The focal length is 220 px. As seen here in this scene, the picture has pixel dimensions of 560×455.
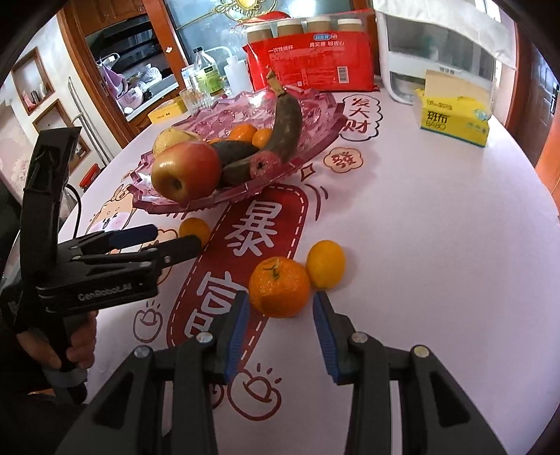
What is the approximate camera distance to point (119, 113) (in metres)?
0.893

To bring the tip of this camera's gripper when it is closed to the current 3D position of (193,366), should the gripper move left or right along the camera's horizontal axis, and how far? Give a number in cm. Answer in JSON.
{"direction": "left", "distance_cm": 3.1}

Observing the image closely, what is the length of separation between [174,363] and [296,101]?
271 millimetres

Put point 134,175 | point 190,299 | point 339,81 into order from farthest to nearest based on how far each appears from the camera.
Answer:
point 339,81, point 134,175, point 190,299

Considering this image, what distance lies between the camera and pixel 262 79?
396 mm

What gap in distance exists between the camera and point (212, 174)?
7.26 inches

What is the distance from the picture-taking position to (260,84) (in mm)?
411

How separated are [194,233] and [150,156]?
16.2 centimetres

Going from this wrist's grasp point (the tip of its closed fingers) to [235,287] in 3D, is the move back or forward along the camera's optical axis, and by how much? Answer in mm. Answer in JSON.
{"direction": "forward", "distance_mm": 55}

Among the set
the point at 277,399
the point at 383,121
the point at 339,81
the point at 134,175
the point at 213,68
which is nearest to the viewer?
the point at 277,399

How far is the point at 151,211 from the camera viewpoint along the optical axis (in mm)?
160

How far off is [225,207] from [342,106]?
0.179 metres

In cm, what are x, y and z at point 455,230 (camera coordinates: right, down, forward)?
(17.6, -1.0, 16.3)

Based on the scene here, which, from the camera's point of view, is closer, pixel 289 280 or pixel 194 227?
pixel 289 280

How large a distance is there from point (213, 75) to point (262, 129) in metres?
0.482

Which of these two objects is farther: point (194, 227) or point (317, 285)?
point (194, 227)

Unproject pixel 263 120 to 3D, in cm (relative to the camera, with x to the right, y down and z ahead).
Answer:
(-2.8, -19.2, 30.1)

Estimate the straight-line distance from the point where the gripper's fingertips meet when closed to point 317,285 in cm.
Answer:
3.5

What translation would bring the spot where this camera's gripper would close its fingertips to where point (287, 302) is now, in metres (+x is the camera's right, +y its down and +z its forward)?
(0.003, 0.004, 0.009)

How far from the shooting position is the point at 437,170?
0.690ft

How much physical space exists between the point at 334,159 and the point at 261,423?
0.287 m

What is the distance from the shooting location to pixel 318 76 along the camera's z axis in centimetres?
36.6

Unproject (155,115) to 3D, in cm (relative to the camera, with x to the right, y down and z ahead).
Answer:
(-45.4, -45.7, 57.9)

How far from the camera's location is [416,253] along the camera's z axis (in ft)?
0.535

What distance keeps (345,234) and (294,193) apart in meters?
0.078

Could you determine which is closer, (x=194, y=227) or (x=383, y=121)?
(x=194, y=227)

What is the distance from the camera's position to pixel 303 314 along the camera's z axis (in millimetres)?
158
